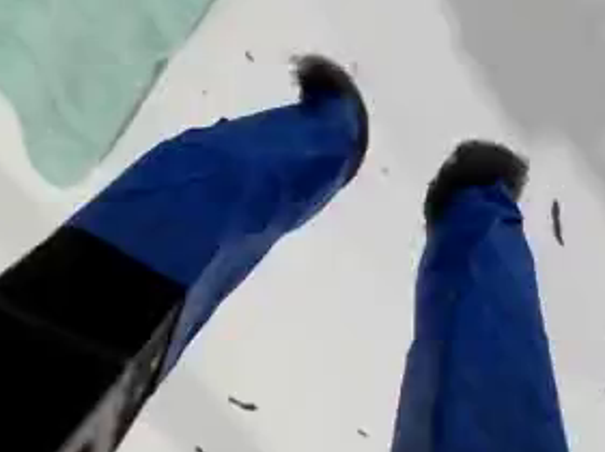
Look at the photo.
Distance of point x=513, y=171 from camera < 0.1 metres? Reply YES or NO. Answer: NO
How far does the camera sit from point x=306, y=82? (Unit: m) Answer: It's about 0.261 metres away.
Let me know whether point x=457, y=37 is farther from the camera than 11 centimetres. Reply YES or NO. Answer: YES
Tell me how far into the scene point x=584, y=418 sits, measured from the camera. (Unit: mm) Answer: Maybe 246 millimetres.
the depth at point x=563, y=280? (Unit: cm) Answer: Looks like 23.5 centimetres.
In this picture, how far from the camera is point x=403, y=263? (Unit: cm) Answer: Maybe 26.4 centimetres.
